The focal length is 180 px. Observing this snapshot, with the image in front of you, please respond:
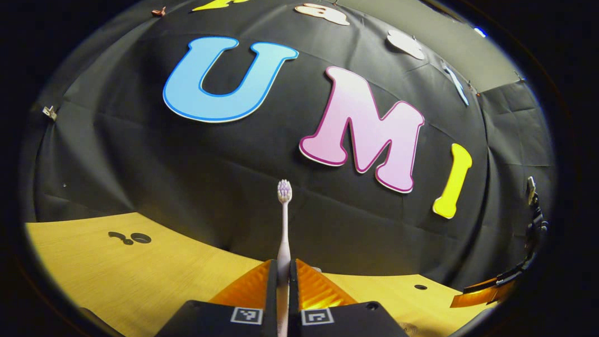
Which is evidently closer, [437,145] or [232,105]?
[232,105]

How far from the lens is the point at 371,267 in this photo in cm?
43.1

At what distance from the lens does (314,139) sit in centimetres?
39.1

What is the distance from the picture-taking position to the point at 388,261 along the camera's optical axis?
44.0 cm

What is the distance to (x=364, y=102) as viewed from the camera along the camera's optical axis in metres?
0.41

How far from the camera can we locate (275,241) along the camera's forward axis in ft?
1.30

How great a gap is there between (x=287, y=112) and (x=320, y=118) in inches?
2.96

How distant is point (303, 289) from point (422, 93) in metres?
0.68

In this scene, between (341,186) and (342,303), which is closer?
(342,303)

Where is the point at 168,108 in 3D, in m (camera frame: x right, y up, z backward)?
(-0.319, 0.180, -0.336)

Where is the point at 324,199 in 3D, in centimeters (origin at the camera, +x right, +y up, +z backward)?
(5.8, -8.0, -40.1)

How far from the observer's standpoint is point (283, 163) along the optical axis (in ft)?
1.27

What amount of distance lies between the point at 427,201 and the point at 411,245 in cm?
16.9

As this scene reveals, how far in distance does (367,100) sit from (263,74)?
10.60 inches

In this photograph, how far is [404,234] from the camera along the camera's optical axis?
1.445ft

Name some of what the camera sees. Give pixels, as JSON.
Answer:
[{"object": "white toothbrush", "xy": [283, 222]}]

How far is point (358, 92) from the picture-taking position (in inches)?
16.10
